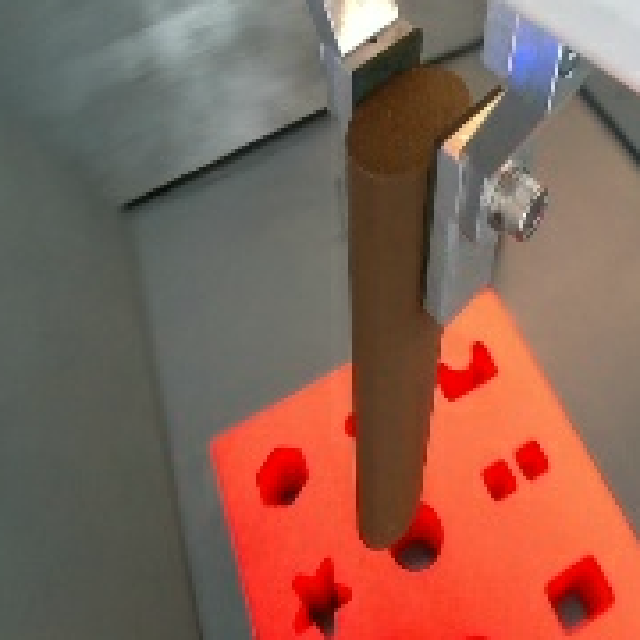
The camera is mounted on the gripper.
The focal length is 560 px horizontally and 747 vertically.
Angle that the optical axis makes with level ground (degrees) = 48
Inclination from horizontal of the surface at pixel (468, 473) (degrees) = 1
